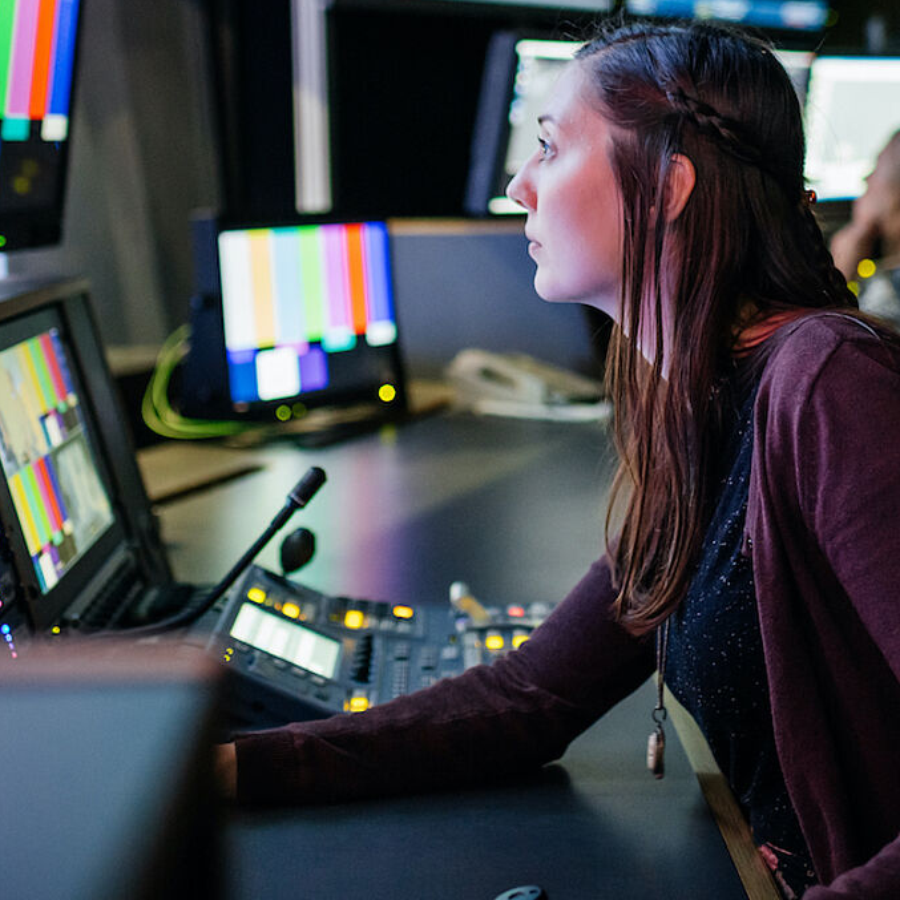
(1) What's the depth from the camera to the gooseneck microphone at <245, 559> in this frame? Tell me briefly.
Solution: Roughly 1.49 m from the viewpoint.
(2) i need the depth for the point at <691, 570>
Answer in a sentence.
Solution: The depth is 1.25 m.
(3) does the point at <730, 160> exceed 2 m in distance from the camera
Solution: No
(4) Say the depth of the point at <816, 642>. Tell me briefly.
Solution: Around 1.14 m.
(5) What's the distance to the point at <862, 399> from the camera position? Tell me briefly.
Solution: Around 1.11 m.
